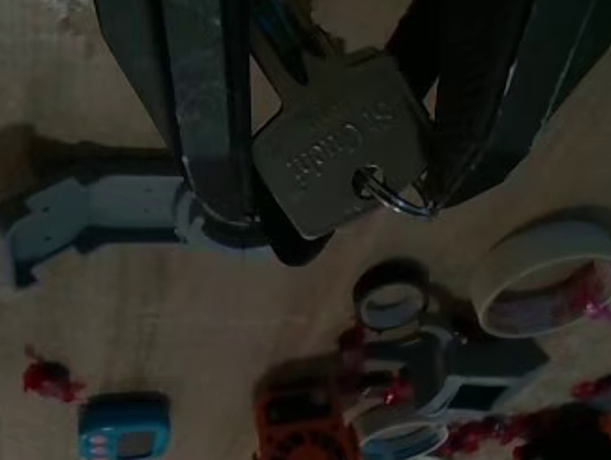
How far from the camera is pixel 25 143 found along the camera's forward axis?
0.277m

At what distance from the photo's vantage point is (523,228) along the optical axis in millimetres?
393

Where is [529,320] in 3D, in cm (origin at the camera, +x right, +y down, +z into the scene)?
(13.1, 5.3, 43.9)

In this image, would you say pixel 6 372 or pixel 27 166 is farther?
pixel 6 372

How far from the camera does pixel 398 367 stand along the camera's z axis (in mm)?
467

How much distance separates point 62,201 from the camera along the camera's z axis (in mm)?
285

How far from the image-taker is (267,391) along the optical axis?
47.9 cm

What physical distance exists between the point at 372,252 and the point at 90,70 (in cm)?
17.6

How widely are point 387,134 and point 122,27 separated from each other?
0.129 ft

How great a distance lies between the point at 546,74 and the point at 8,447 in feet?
1.547

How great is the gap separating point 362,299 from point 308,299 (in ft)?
0.098

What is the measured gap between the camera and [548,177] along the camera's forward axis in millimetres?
362

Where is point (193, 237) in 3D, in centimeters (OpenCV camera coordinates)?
(-4.8, 0.4, 32.3)

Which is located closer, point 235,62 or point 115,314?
point 235,62

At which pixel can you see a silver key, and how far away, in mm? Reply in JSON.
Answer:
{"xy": [336, 151], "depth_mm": 100}

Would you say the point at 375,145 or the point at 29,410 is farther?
the point at 29,410

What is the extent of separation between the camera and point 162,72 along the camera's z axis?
75 mm

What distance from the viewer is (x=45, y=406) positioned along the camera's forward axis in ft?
1.430
